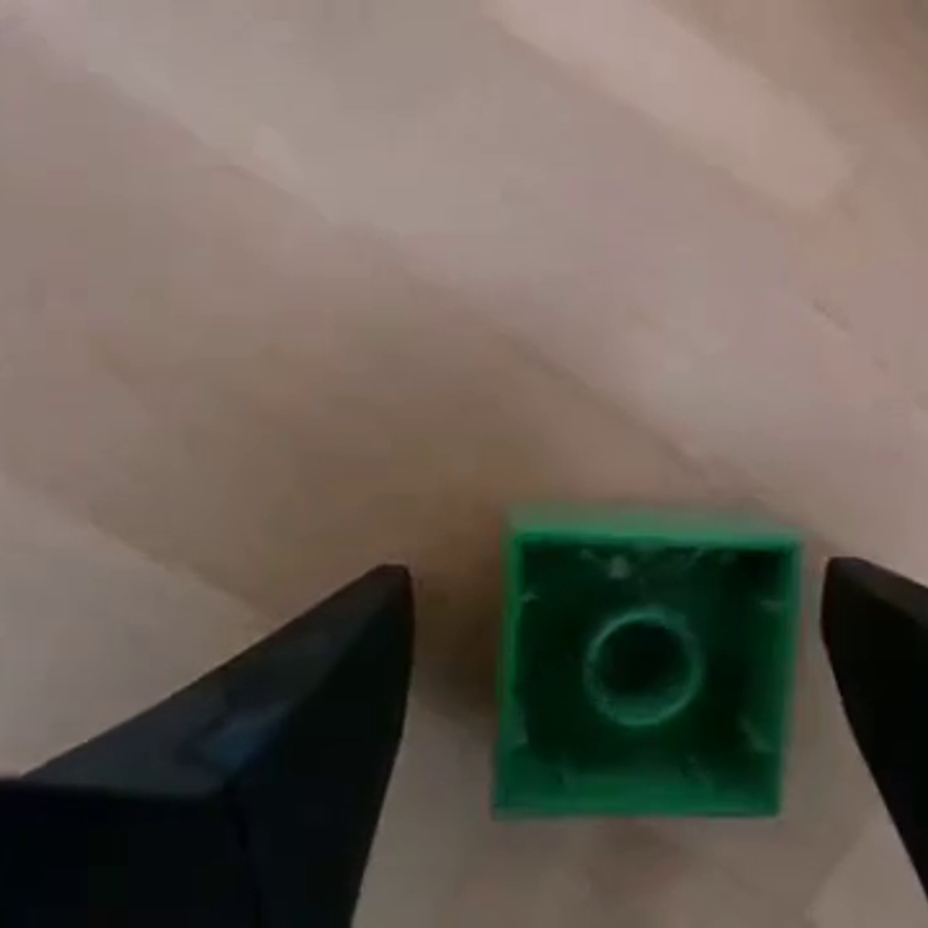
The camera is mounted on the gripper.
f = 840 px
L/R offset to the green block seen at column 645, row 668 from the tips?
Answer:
Right by 0.2 centimetres.
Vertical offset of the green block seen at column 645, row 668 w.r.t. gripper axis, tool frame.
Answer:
Down by 0.2 centimetres.
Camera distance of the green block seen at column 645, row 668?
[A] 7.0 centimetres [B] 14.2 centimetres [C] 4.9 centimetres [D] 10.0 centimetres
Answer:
[D] 10.0 centimetres
